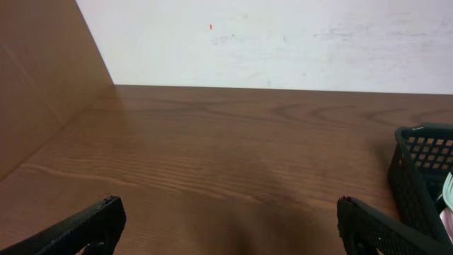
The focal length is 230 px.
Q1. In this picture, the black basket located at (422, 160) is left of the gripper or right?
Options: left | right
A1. right

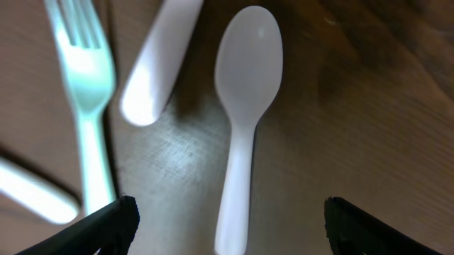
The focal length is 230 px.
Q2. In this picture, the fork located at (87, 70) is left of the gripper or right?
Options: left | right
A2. left

